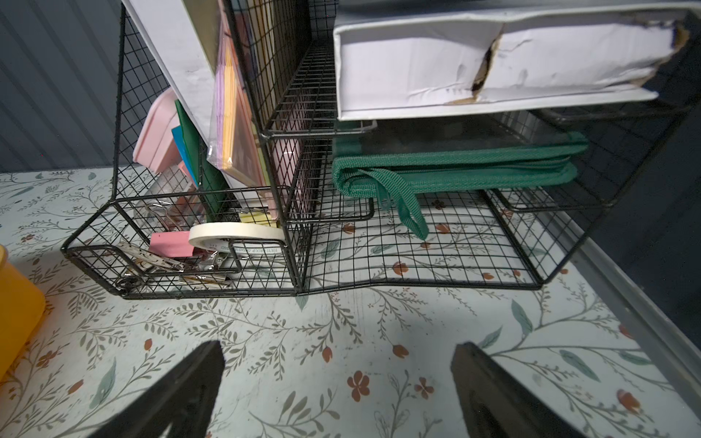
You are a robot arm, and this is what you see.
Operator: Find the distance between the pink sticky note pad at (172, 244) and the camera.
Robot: 25 cm
